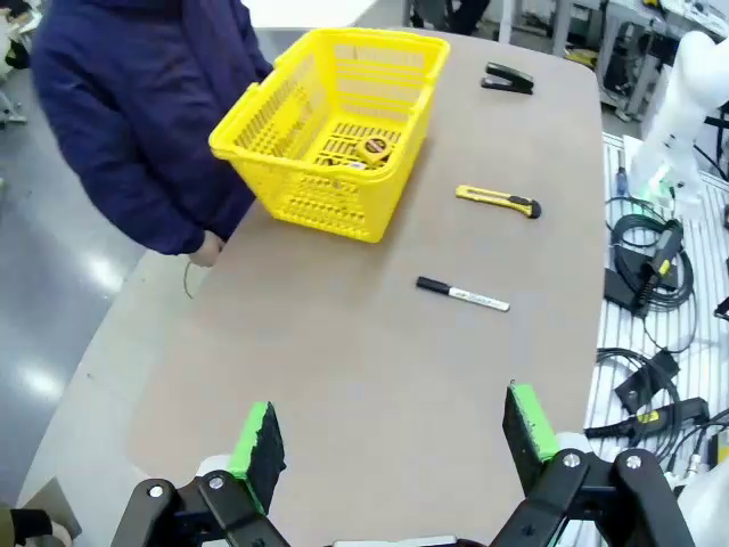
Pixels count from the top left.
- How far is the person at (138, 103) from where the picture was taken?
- Its depth is about 22.4 in.
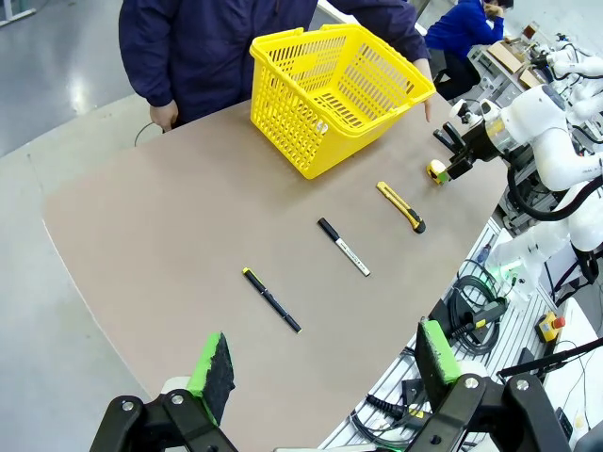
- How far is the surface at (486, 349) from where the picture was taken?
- Its depth is about 31.5 in.
